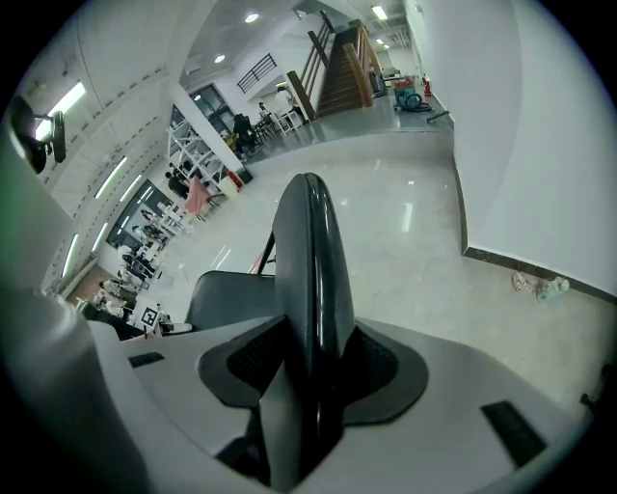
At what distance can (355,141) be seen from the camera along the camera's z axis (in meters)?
1.331

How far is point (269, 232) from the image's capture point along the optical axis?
143.9 cm

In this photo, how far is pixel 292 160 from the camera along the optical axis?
200.2 cm

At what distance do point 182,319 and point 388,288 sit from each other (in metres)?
2.194

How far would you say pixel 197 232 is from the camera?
9.003ft

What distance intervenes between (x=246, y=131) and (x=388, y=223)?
4.437 meters

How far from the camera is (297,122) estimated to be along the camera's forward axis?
2916mm

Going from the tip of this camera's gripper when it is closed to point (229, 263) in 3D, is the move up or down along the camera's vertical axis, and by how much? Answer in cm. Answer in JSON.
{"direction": "down", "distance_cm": 15.1}

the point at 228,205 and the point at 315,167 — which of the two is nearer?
the point at 315,167

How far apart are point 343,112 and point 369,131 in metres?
1.886

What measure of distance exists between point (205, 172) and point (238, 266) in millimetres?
2531

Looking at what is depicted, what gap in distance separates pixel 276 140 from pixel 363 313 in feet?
12.927

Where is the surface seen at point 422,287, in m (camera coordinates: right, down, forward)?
(0.568, 0.214, 0.623)

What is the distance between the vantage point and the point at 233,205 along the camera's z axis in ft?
8.081

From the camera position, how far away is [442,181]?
0.873 meters

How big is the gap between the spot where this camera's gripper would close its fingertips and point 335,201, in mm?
1254

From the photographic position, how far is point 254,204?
2.001m

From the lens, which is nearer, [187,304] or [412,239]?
[412,239]

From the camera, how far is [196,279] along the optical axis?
164.3 centimetres

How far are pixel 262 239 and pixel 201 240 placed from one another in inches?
68.53

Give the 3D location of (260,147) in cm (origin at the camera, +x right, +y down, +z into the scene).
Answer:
(-140.3, -272.8, 350.3)

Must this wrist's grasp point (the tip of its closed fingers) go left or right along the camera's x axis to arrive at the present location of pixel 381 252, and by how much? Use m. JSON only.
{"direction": "right", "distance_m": 0.429}

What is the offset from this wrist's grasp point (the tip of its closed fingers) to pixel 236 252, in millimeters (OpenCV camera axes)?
(-820, 28, 1410)

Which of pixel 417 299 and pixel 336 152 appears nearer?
pixel 417 299

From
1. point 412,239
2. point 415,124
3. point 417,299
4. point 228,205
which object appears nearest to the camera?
point 417,299

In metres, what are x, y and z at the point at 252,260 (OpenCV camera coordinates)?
(-0.554, 0.150, 1.310)

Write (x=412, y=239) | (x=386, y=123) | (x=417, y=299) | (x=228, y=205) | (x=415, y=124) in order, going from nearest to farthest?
1. (x=417, y=299)
2. (x=412, y=239)
3. (x=415, y=124)
4. (x=386, y=123)
5. (x=228, y=205)
